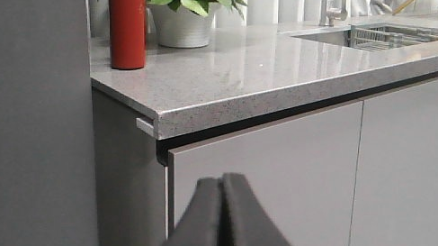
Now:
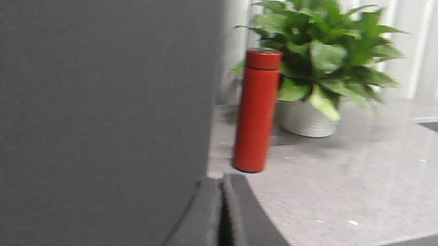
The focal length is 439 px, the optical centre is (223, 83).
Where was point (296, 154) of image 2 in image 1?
[174, 58]
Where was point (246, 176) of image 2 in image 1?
[128, 71]
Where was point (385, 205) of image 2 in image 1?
[255, 75]
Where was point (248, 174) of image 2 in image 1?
[129, 71]
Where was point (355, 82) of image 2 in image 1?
out of view
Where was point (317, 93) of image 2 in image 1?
out of view
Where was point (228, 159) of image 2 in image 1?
[107, 66]
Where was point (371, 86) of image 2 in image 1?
out of view
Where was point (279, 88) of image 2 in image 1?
out of view
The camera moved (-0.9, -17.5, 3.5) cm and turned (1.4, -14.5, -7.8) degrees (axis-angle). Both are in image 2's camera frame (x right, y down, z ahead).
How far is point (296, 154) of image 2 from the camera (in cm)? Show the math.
Same point in image 1: (174, 58)
Lens distortion: small
With the camera's turn undone = (174, 58) rotated by (-1.4, 14.5, 7.8) degrees = (289, 70)
Disparity in y = 70 - 154 = -84 px
Pixels from centre = 70 - 83 = -13 px
Depth = (focal length · move down - pixels from centre · move ahead) / disparity = (439 · (-17.5) - (-13) · 3.5) / (-84) = (-7682.5 - (-45.5)) / (-84) = -7637 / (-84) = 90.9 cm
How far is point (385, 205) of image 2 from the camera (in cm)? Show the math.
Same point in image 1: (255, 75)
Lens distortion: small
With the camera's turn undone = (255, 75) rotated by (-1.4, 14.5, 7.8) degrees = (371, 98)
Disparity in y = 98 - 205 = -107 px
Pixels from centre = 98 - 83 = 15 px
Depth = (focal length · move down - pixels from centre · move ahead) / disparity = (439 · (-17.5) - 15 · 3.5) / (-107) = (-7682.5 - 52.5) / (-107) = -7735 / (-107) = 72.3 cm
